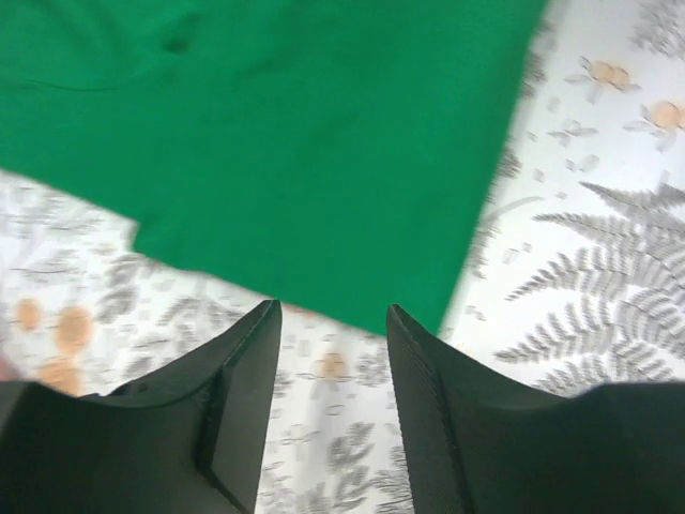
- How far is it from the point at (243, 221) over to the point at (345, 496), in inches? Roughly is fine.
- About 6 inches
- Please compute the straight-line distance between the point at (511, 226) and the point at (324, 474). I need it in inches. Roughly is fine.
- About 6 inches
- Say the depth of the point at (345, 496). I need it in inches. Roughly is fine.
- About 9 inches
